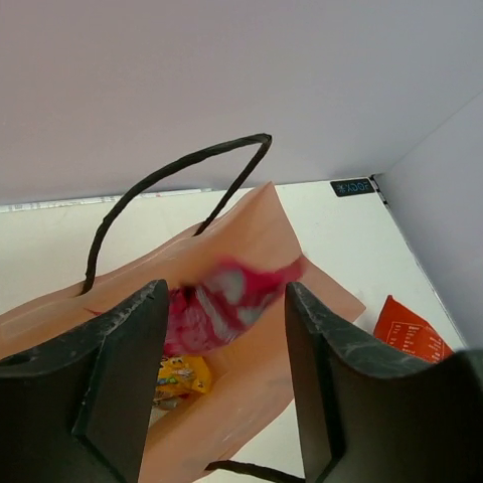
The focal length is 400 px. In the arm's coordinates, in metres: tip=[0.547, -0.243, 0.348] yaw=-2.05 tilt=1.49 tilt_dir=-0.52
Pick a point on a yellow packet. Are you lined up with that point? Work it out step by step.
Yellow packet: at (181, 377)
Going straight down, the gripper lands at: (94, 424)
Error right in the picture ≈ 0.075 m
Error up in the picture ≈ 0.047 m
Picture right, in the arm's axes = (cos(yaw), sin(yaw)) = (cos(-2.05), sin(-2.05)) = (-0.461, -0.887)
Picture up, in the arm's axes = (-sin(yaw), cos(yaw)) = (0.887, -0.461)
Move = error right * picture right + error up * picture up = 0.075 * (-0.461, -0.887) + 0.047 * (0.887, -0.461) = (0.007, -0.088) m
Goal = tip + move = (0.547, -0.243) + (0.007, -0.088) = (0.554, -0.331) m
Length of the move = sqrt(0.007^2 + (-0.088)^2) = 0.088 m
Lined up (within 0.02 m)? 0.088 >= 0.02, so no
